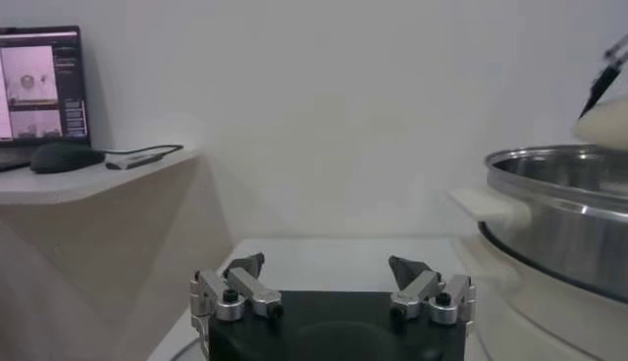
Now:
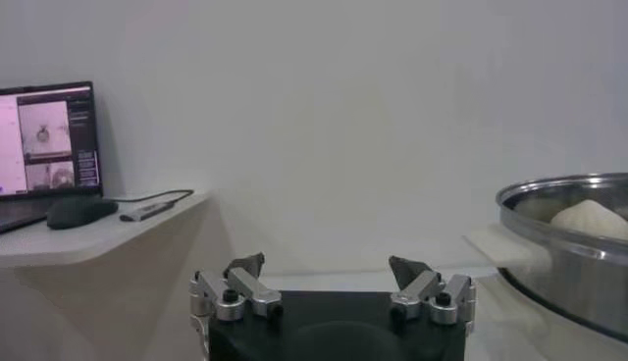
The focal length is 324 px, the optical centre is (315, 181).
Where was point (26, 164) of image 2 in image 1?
[11, 110]
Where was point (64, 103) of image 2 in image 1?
[49, 48]
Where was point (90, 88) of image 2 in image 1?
[77, 34]
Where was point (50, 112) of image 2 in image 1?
[35, 56]
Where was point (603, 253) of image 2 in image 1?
[585, 207]
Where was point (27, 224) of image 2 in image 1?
[11, 168]
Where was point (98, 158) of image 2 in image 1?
[86, 108]
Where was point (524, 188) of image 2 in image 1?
[513, 155]
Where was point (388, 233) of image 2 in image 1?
[377, 200]
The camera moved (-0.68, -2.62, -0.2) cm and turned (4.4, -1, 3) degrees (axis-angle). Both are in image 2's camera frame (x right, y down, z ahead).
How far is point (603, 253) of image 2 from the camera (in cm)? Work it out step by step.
Match in image 1: (585, 207)
Lens distortion: small
With the camera's turn undone = (585, 207) rotated by (-4.4, 1, -3) degrees = (599, 218)
Disparity in y = 218 − 253 = -35 px
Pixels from centre = 218 − 181 = 37 px
Depth = (focal length × move down − pixels from centre × move ahead) ÷ disparity = (324 × (-2.62) − 37 × (-0.2)) ÷ (-35) = (-848.88 − (-7.4)) ÷ (-35) = -841.48 ÷ (-35) = 24.0 cm
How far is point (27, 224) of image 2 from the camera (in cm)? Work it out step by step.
Match in image 1: (11, 168)
Lens distortion: small
With the camera's turn undone = (11, 168) rotated by (-4.4, 1, -3) degrees = (21, 208)
Disparity in y = 208 − 224 = -16 px
Pixels from centre = 208 − 181 = 27 px
Depth = (focal length × move down − pixels from centre × move ahead) ÷ disparity = (324 × (-2.62) − 27 × (-0.2)) ÷ (-16) = (-848.88 − (-5.4)) ÷ (-16) = -843.48 ÷ (-16) = 52.7 cm
